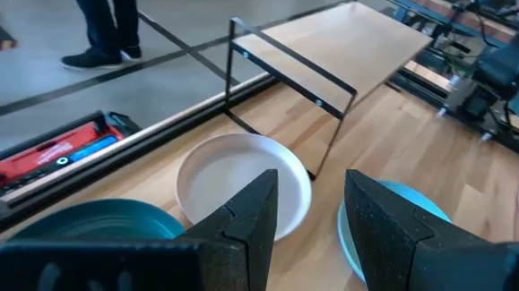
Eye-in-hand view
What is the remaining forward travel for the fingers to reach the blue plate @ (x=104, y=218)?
18.2cm
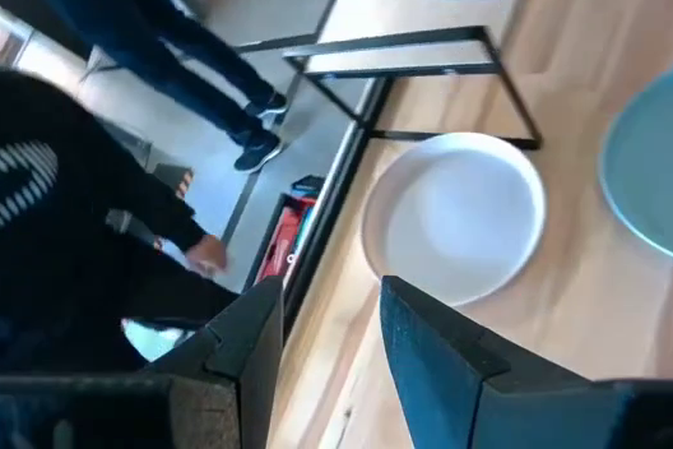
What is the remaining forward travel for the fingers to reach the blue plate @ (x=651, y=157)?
23.6cm
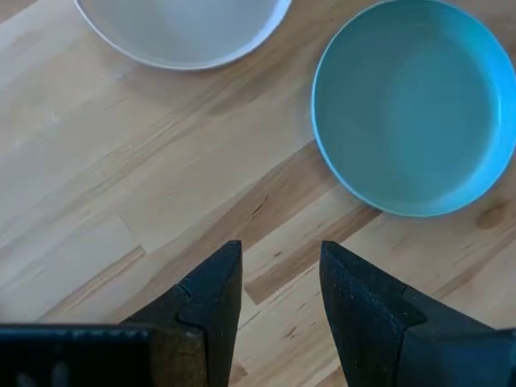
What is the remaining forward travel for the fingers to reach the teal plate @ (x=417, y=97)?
22.9cm
